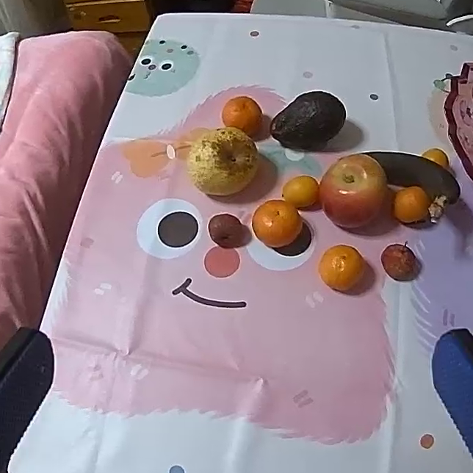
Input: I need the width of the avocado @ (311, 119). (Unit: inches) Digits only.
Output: 3.0
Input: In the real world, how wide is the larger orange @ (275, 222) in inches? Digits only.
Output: 1.8
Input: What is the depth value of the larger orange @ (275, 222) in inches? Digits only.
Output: 16.1
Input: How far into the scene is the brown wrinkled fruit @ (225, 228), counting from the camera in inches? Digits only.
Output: 16.7
